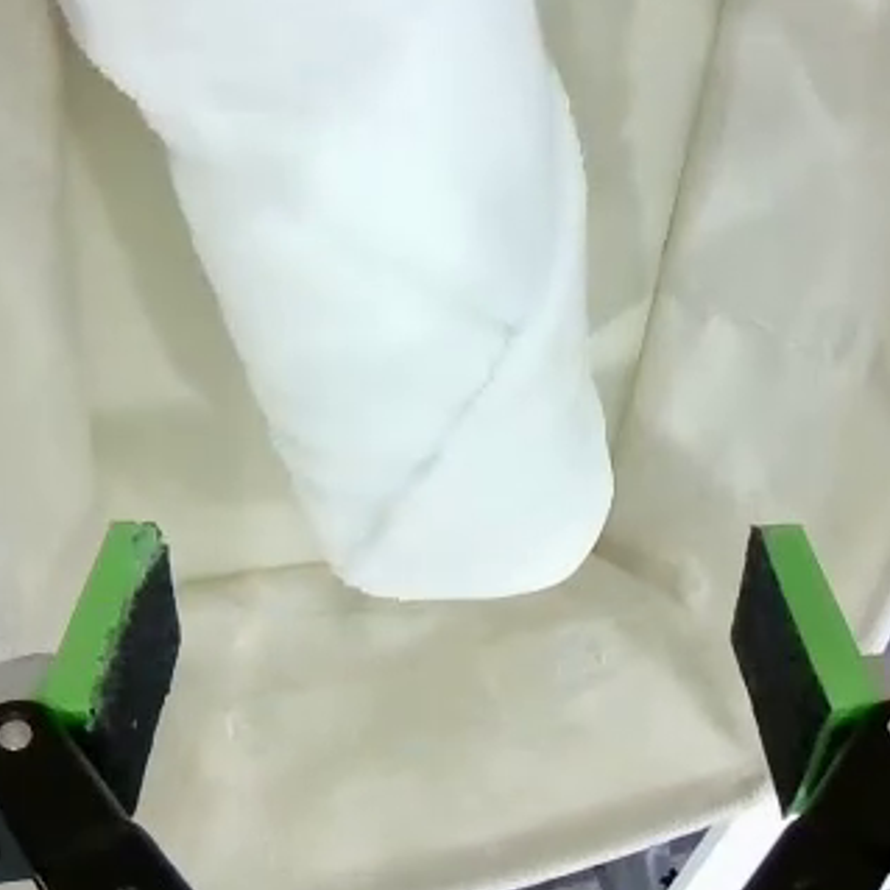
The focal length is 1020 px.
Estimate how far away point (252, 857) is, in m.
0.247
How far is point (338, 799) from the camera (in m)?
0.266
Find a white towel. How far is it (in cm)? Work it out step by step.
Pixel: (358, 227)
Opposite edges: (183, 212), (575, 135)
Apparent span = sqrt((575 - 183)^2 + (212 - 135)^2) = 399 px
True span: about 7.5 cm
Depth = focal length * true span / apparent span = 1020 * 7.5 / 399 = 19.2 cm
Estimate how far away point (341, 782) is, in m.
0.270
